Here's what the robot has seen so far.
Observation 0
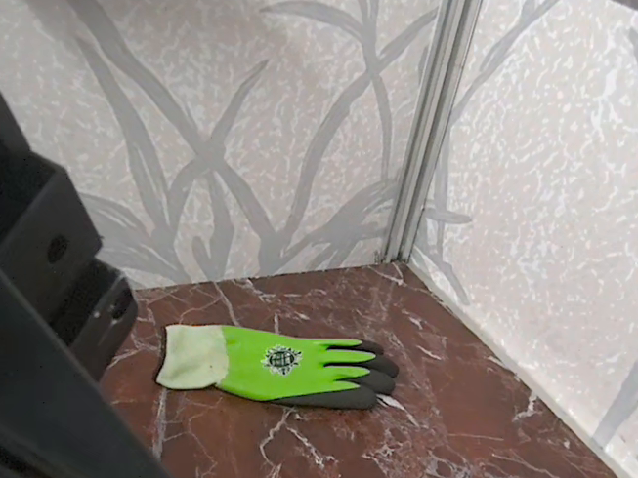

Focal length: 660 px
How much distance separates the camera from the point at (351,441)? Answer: 60.0 centimetres.
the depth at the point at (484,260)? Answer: 84.5 centimetres.
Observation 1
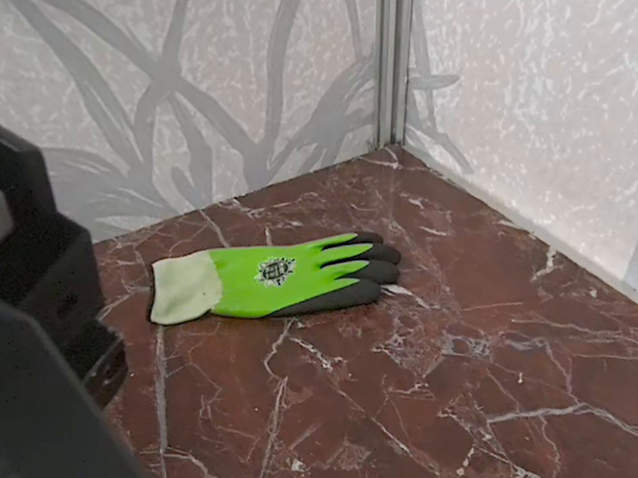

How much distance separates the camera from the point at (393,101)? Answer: 91.3 centimetres.
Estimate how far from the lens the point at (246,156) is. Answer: 85.7 centimetres.
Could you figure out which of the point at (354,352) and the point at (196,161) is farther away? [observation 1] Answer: The point at (196,161).
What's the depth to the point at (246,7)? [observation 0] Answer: 75.3 centimetres.
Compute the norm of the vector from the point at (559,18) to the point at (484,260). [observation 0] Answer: 26.2 centimetres.
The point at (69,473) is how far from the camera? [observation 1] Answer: 9.4 centimetres.
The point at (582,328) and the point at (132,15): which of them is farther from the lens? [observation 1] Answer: The point at (132,15).
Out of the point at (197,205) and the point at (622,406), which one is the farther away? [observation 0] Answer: The point at (197,205).
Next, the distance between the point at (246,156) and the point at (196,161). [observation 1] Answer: 6.6 centimetres.
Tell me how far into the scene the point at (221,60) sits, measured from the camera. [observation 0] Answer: 76.4 centimetres.
